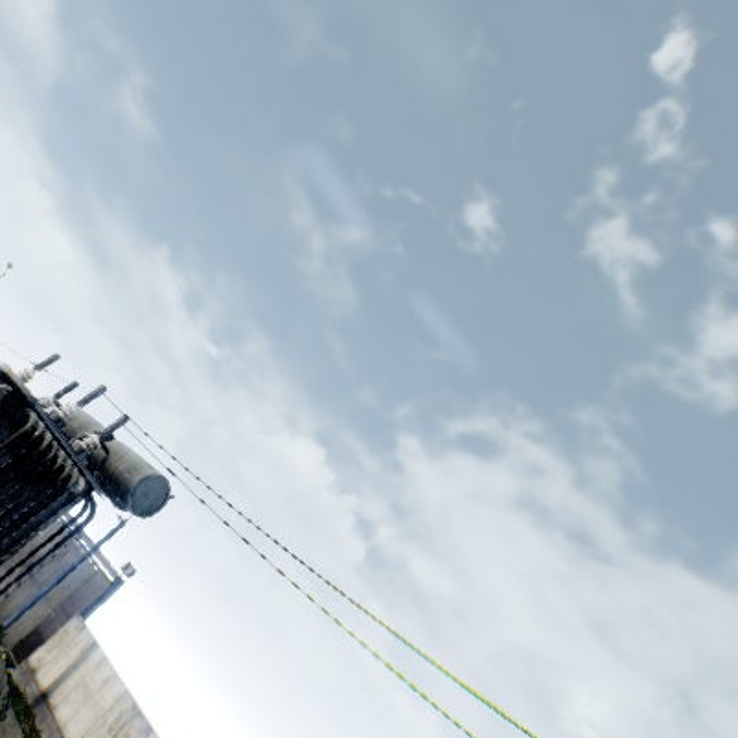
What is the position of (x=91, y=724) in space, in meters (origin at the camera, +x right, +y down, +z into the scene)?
(-11.98, 14.87, 25.54)

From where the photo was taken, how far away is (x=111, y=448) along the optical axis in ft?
36.2

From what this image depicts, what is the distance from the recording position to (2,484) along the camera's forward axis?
8.67 m

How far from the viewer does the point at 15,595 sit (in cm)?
3255

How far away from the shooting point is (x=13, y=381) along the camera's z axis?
8.62m

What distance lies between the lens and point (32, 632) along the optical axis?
3015 cm

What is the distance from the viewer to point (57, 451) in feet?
29.5

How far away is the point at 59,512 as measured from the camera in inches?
352

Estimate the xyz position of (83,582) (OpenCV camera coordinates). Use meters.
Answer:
(-15.68, 11.38, 31.82)

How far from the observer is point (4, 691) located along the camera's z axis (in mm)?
22517

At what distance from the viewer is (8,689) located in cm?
2290
